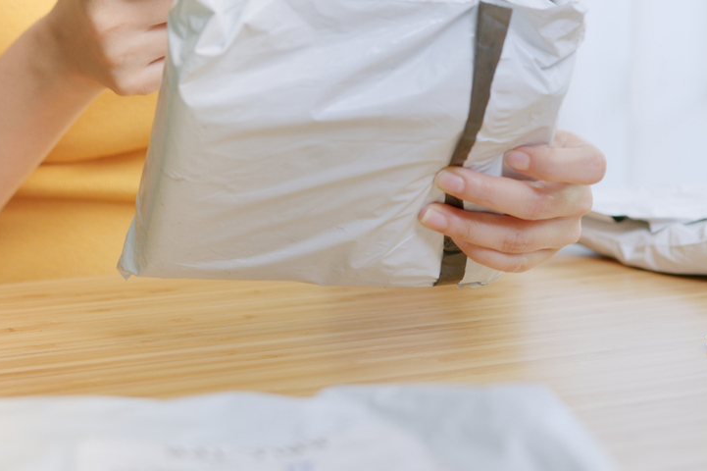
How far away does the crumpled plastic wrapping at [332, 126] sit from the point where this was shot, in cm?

Approximately 54.2 cm

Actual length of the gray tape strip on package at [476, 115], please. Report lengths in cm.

Approximately 12.3 cm

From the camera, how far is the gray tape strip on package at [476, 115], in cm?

Approximately 56.5 cm

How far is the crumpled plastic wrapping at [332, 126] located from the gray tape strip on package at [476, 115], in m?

Approximately 0.066 m

